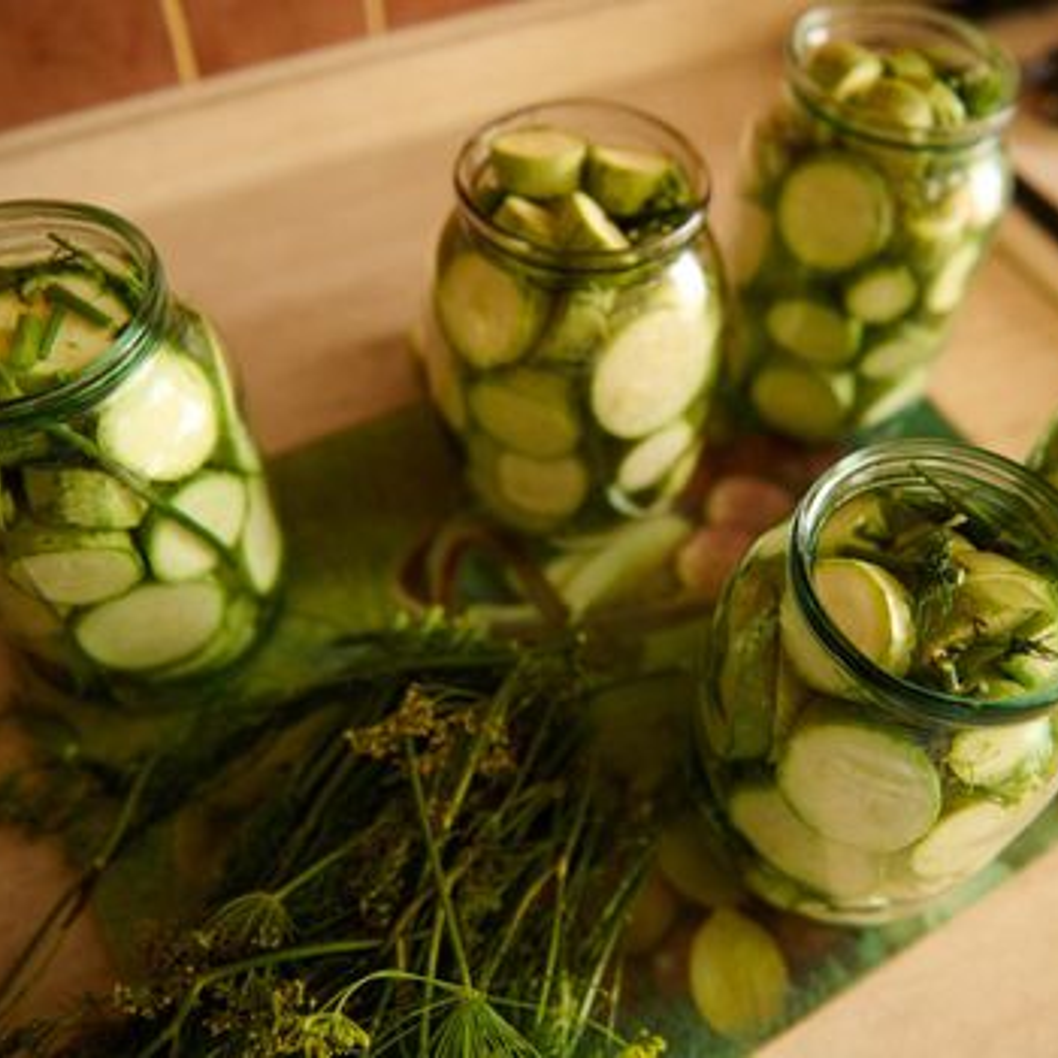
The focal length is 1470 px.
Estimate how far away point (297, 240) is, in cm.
61.7
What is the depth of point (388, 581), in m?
0.52
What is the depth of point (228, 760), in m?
0.45
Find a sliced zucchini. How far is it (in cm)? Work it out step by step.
Position in the image: (860, 784)
Opposite edges: (784, 751), (935, 814)
Apparent size = sqrt((935 - 784)**2 + (814 - 751)**2) = 164 px
Physical size ~ 4.1 cm
Distance from the camera = focal length * physical size / apparent size = 1470 * 4.1 / 164 = 36.7 cm
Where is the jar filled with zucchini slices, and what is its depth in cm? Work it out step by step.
Position in the image: (902, 678)
Opposite edges: (787, 908), (1011, 467)
Apparent size = sqrt((1011 - 787)**2 + (908 - 467)**2) = 495 px
Physical size ~ 12.6 cm
Distance from the camera = focal length * physical size / apparent size = 1470 * 12.6 / 495 = 37.4 cm
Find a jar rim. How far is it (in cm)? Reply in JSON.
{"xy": [986, 482], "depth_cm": 39.6}
